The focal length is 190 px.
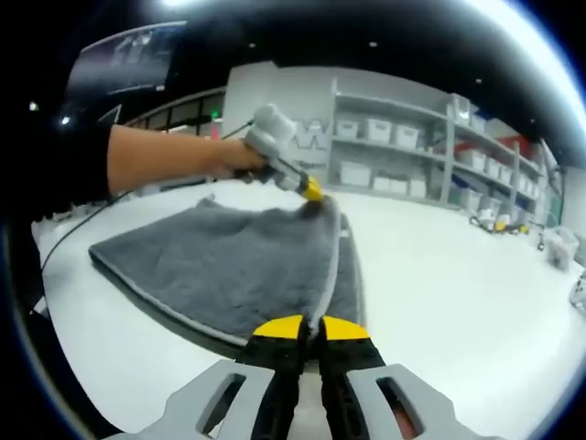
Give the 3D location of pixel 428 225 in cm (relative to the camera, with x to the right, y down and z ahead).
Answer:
(36.5, -0.7, 49.8)

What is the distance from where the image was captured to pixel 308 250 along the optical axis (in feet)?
0.70

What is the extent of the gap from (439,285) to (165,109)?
532.2cm

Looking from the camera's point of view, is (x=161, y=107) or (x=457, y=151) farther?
(x=161, y=107)

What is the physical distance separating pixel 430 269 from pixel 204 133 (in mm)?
4166

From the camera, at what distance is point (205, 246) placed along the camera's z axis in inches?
8.88

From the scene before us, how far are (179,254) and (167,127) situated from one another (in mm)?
4860

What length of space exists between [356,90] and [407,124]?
90.1 cm

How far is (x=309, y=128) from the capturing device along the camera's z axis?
252.6cm

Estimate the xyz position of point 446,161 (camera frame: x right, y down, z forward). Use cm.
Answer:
(167.5, -79.2, 176.8)

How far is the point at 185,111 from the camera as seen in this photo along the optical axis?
3046 millimetres

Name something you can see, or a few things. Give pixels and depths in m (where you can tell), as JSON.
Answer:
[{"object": "cable", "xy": [66, 236]}, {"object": "towel", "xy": [229, 261], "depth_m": 0.197}]

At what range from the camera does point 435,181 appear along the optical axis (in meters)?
2.39

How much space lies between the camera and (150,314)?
0.370 ft

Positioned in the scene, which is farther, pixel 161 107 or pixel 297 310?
pixel 161 107

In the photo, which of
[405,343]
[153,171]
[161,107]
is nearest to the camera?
[405,343]

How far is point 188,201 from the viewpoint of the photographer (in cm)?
55.8

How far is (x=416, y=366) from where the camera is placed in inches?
3.67
